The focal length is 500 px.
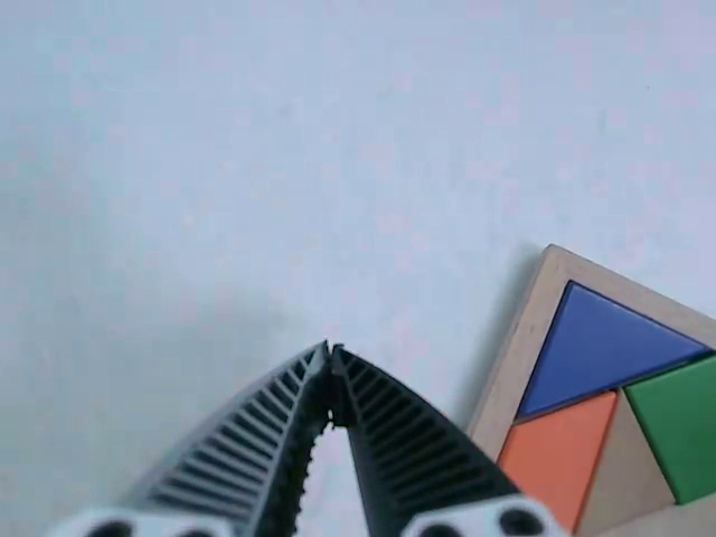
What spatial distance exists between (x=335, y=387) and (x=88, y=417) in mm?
85

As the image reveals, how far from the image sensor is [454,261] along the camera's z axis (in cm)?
17.1

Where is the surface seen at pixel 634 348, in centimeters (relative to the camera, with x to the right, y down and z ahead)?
(8.4, 2.4, 15.4)

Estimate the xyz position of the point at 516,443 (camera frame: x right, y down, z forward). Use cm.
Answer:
(4.6, 5.0, 14.6)

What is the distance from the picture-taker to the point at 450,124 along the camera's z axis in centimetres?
18.5

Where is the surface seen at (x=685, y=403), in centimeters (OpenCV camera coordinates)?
(9.7, 4.0, 15.0)

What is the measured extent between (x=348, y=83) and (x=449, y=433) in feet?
0.448

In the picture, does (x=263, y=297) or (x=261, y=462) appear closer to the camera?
(x=261, y=462)

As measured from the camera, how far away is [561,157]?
0.183m

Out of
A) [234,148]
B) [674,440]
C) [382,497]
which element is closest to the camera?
[382,497]

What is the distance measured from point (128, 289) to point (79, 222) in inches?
1.14

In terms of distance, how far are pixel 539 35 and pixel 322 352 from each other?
15.4 cm

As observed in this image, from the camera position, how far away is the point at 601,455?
0.146 m

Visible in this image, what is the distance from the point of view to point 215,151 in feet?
0.582

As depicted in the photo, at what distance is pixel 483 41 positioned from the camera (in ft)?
0.637

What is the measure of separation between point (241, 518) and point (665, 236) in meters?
0.167

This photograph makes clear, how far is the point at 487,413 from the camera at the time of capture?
0.149 meters

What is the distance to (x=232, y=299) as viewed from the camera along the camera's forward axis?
0.164 m

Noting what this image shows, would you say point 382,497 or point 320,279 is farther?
point 320,279

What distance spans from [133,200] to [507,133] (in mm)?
134

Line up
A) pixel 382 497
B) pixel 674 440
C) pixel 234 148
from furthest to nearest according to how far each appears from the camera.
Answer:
pixel 234 148, pixel 674 440, pixel 382 497

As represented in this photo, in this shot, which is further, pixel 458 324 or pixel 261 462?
pixel 458 324

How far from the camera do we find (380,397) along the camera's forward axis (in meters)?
0.106
